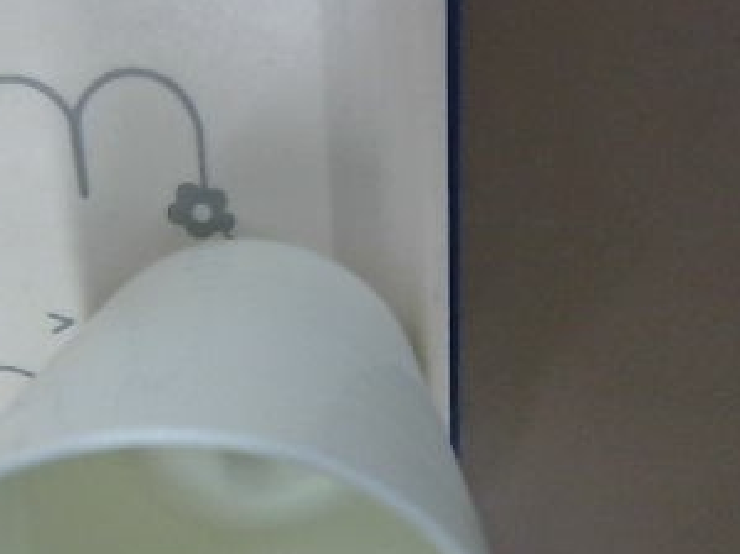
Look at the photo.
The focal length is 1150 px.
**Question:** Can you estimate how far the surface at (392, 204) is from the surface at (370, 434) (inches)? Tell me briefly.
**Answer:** 2.6 inches

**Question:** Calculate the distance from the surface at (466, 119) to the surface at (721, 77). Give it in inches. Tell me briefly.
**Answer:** Roughly 1.6 inches.

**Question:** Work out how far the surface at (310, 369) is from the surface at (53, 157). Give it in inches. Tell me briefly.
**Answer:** Somewhere around 2.8 inches.

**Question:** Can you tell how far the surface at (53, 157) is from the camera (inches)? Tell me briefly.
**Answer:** About 7.4 inches from the camera.

